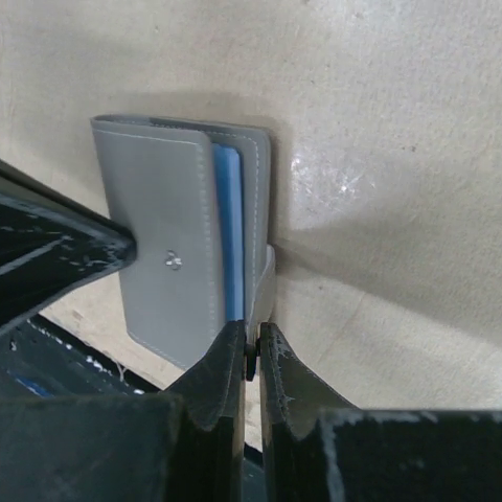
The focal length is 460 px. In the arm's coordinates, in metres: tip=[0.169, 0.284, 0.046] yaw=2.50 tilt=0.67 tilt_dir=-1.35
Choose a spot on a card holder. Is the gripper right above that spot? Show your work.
Card holder: pixel (155, 151)
Spot straight below the gripper: (307, 289)
Gap right in the picture ≈ -0.049 m
Gap up in the picture ≈ 0.053 m
Picture right, in the arm's axes = (cos(yaw), sin(yaw)) = (cos(2.50), sin(2.50)) = (-0.801, 0.598)
Picture up, in the arm's axes = (-sin(yaw), cos(yaw)) = (-0.598, -0.801)
Move = gap right · picture right + gap up · picture up = -0.049 · (-0.801, 0.598) + 0.053 · (-0.598, -0.801) = (0.008, -0.072) m
Goal = tip + move = (0.169, 0.284) + (0.008, -0.072) = (0.177, 0.212) m
Distance to move = √(0.008² + (-0.072)²) = 0.072 m
Lined up (within 0.02 m)? 0.072 ≥ 0.02, so no
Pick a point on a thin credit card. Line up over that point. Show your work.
Thin credit card: pixel (228, 169)
Spot straight below the gripper: (307, 289)
Gap right in the picture ≈ -0.023 m
Gap up in the picture ≈ 0.049 m
Picture right, in the arm's axes = (cos(yaw), sin(yaw)) = (cos(2.50), sin(2.50)) = (-0.801, 0.598)
Picture up, in the arm's axes = (-sin(yaw), cos(yaw)) = (-0.598, -0.801)
Move = gap right · picture right + gap up · picture up = -0.023 · (-0.801, 0.598) + 0.049 · (-0.598, -0.801) = (-0.011, -0.053) m
Goal = tip + move = (0.169, 0.284) + (-0.011, -0.053) = (0.158, 0.231) m
Distance to move = √((-0.011)² + (-0.053)²) = 0.054 m
Lined up already (within 0.02 m)? 0.054 ≥ 0.02, so no
